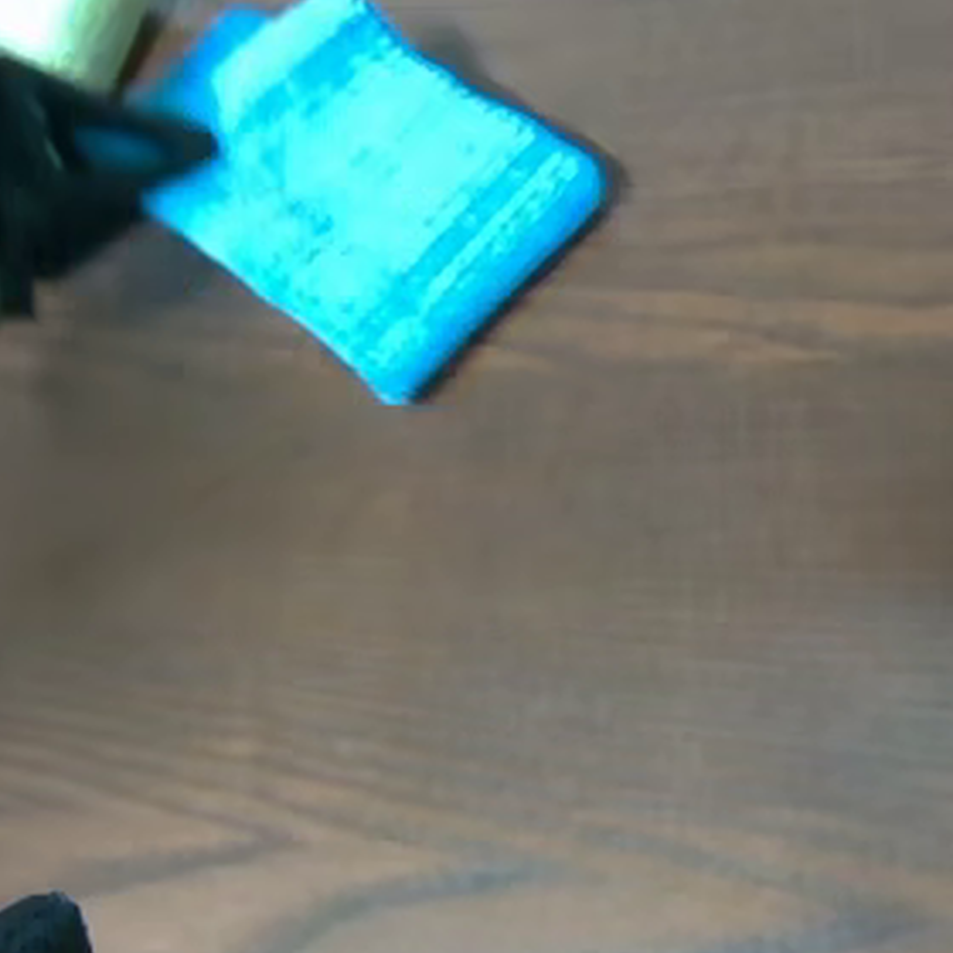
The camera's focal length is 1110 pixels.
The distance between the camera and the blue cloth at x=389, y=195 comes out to 16.1 in.
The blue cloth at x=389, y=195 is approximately 4.4 in in width.
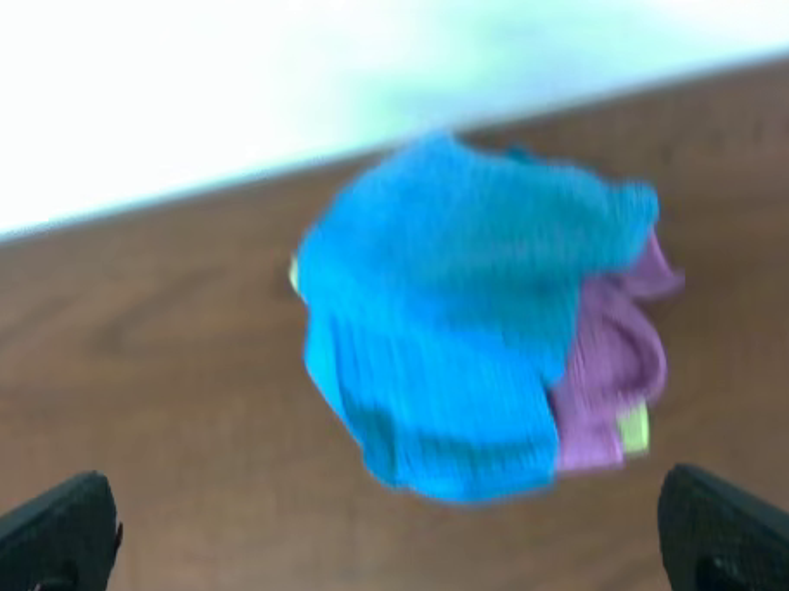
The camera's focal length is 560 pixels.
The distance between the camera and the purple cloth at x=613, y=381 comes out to 11.0 in.
